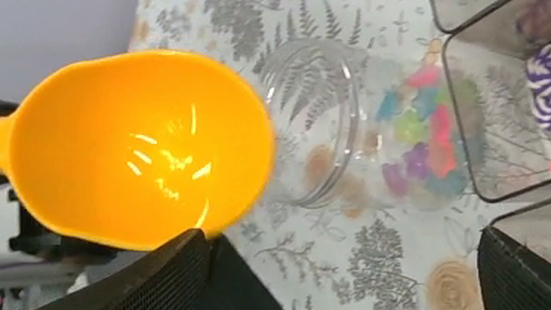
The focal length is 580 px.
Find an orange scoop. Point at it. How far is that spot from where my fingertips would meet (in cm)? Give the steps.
Where the fingertips would meet: pixel (341, 237), depth ≈ 14.9 cm
Orange scoop: pixel (134, 149), depth ≈ 19.8 cm
Forward = object depth - fingertip depth = 19.8 - 14.9 = 4.9 cm
Right of the fingertips ≈ -7.1 cm
Down from the fingertips ≈ -2.4 cm
Total distance = √(forward² + right² + down²) = √(4.9² + (-7.1)² + (-2.4)²) = 9.0 cm
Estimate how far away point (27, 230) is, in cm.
51.8
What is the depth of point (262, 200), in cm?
49.0
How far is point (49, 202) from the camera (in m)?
0.203
